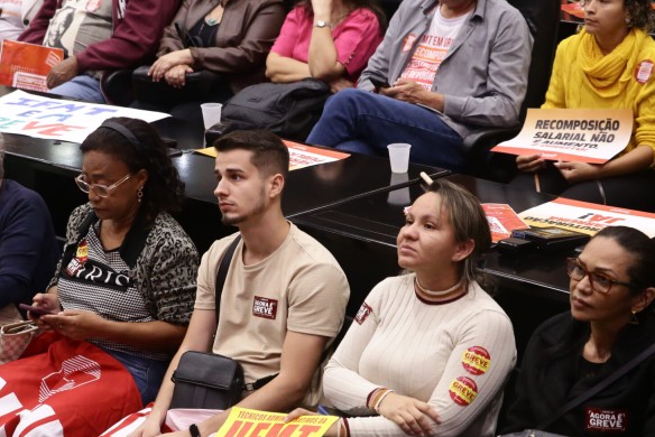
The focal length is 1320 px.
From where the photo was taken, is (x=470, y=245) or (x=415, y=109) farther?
(x=415, y=109)

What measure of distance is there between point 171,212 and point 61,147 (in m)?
0.88

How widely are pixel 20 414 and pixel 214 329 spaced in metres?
0.52

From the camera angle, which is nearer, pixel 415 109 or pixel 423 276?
pixel 423 276

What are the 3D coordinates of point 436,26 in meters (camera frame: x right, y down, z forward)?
(0.39, -0.68, 4.69)

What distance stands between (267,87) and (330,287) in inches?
72.6

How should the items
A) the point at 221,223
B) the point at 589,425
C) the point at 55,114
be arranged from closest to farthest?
the point at 589,425, the point at 221,223, the point at 55,114

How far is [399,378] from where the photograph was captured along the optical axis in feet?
9.42

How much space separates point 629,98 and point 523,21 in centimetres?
49

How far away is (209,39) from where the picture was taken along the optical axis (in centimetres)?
560

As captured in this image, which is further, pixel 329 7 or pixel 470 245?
pixel 329 7

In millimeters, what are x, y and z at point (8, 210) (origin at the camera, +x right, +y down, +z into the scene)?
(-901, -24, 3711)

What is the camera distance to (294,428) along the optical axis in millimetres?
2791

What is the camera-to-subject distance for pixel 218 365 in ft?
10.2

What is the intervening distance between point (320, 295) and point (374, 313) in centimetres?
16

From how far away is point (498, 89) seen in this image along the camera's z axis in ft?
14.7

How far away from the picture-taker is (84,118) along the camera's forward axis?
4.69 m

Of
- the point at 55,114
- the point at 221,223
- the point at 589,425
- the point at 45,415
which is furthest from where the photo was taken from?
the point at 55,114

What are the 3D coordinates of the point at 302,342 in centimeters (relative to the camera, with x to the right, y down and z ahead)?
(-6, 29, 306)

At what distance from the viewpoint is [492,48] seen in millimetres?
4543

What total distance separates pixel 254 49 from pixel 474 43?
1.13 m

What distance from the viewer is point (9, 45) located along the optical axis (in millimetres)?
5716

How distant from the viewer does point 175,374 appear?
3.14 meters
